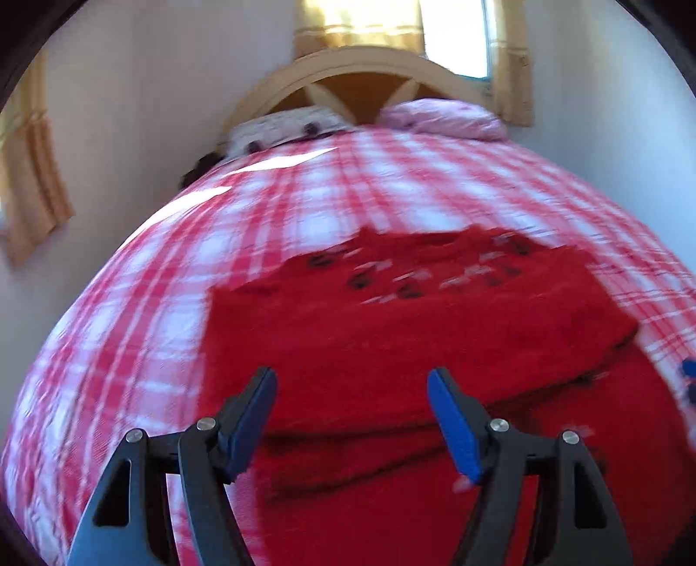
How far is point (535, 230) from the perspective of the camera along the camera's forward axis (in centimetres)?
34.0

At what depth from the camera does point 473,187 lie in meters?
0.492

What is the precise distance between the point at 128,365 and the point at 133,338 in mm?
41

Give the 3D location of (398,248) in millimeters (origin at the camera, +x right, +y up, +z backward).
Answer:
(54, 58, -294)

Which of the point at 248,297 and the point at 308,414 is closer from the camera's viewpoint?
the point at 308,414

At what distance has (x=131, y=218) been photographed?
1160 millimetres

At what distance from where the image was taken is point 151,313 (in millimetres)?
266

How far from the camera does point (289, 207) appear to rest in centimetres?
43.8

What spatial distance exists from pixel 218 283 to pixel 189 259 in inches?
4.09

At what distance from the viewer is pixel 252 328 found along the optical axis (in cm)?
22.6

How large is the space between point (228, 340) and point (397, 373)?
14.5cm

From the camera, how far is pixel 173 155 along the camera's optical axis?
4.562ft

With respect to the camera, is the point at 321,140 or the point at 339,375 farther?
the point at 321,140

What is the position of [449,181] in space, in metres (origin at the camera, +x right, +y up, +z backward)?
(0.216, 0.259, -0.517)

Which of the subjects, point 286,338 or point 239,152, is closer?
point 286,338

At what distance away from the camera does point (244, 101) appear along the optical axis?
1.224 meters

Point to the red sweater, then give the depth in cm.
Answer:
(392,340), 19.9 cm

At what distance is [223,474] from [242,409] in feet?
0.087
